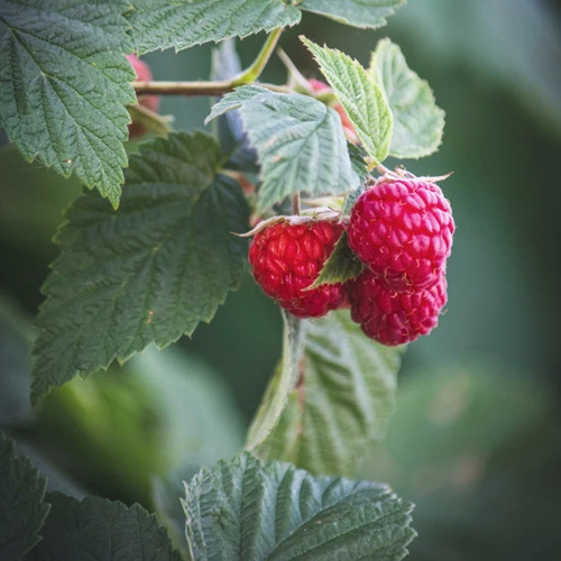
Please report the distance between the lens and the green leaf located at column 141, row 260. [cm]
24.6 cm
Please report the distance between the lens and the raspberry located at column 403, row 231. [cm]
21.8 cm
Please report the distance between the lens and the raspberry cluster located at column 386, row 255. [cm]
21.5 cm
Please report the distance between the lens and the surface at column 337, row 465. [cm]
28.3 cm
Please report the distance between the lens and the surface at column 43, row 82. [cm]
21.7 cm
